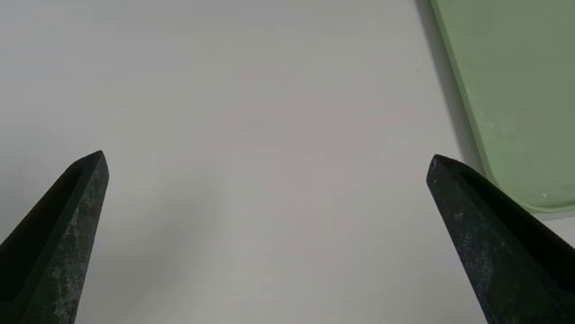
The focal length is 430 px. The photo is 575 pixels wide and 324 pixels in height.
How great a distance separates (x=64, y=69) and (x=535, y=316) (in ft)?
1.10

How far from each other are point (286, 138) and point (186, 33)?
116 mm

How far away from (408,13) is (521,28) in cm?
8.3

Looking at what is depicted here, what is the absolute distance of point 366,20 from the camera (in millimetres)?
344

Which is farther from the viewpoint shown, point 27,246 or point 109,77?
point 109,77

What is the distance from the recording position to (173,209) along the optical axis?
287mm

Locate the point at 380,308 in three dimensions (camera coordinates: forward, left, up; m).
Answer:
(0.276, -0.057, -0.092)

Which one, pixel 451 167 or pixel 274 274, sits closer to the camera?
pixel 451 167

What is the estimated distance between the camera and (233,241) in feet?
0.93

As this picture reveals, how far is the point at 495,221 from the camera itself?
9.9 centimetres

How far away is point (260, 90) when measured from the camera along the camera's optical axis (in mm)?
320

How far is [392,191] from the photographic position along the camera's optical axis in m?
0.30

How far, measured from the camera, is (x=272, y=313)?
10.63 inches

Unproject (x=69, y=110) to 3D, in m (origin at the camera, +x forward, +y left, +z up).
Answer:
(0.307, 0.163, 0.039)

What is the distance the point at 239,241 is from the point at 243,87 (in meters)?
0.11

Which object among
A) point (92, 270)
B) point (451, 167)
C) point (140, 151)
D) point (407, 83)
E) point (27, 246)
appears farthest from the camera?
point (407, 83)

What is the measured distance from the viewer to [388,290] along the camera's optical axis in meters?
0.28

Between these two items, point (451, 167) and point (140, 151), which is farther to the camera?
point (140, 151)

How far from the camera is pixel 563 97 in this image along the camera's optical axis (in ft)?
1.08

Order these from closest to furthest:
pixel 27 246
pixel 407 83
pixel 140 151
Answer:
pixel 27 246 < pixel 140 151 < pixel 407 83

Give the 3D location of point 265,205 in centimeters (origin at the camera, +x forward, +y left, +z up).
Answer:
(29.2, 1.6, -3.0)

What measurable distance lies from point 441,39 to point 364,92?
0.243 feet

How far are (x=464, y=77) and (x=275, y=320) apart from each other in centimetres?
21.7
